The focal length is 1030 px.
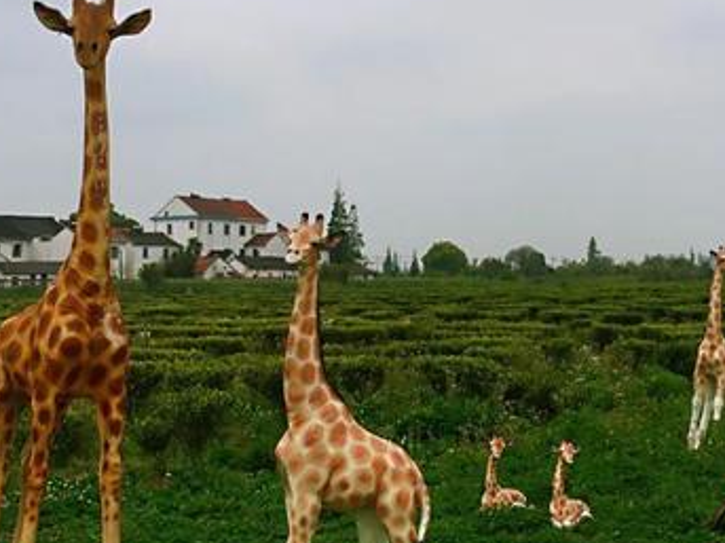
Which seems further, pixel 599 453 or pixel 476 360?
pixel 476 360

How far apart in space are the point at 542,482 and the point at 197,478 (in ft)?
11.0

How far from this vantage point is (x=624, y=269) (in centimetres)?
6620

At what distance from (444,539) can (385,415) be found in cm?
464

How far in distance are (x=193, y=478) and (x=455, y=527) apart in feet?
9.58

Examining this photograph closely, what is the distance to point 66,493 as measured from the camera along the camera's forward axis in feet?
30.9

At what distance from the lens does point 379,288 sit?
156ft

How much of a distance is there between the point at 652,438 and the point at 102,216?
761cm

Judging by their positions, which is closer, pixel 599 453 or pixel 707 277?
pixel 599 453

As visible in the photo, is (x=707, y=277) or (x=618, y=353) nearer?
(x=618, y=353)

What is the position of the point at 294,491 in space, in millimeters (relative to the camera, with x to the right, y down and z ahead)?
(-358, 1162, 5372)

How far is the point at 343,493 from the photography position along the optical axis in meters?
5.36

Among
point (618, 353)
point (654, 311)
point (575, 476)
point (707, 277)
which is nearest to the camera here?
point (575, 476)

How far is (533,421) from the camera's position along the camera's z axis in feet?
43.2

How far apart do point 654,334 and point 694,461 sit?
31.9 ft

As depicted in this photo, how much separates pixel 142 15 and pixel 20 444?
6.24 m

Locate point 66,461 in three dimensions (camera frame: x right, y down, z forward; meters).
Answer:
(-3.19, 2.05, 10.84)

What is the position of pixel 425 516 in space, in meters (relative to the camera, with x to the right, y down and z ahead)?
(0.34, 1.33, 5.53)

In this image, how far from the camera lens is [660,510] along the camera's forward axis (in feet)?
29.3

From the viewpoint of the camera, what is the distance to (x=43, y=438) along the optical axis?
6.05 meters

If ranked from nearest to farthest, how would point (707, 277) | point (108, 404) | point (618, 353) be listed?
point (108, 404) → point (618, 353) → point (707, 277)

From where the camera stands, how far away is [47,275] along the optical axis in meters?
63.8

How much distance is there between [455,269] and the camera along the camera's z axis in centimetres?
7890
